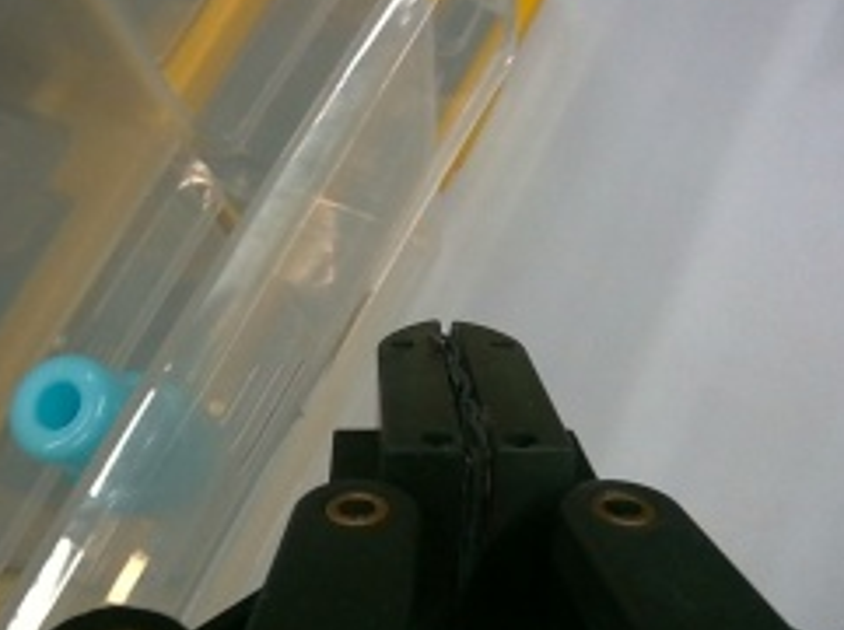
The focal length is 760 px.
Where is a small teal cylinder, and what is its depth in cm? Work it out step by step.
Location: (71, 393)
Opposite edges: (40, 460), (90, 360)
Span in pixels = sqrt((90 - 40)^2 + (460 - 360)^2) = 112 px
True span ≈ 1.7 cm
Distance from the camera = focal length * true span / span in pixels = 760 * 1.7 / 112 = 11.5 cm
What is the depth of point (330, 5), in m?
0.218
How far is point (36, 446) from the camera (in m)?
0.119
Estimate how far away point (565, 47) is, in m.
0.422
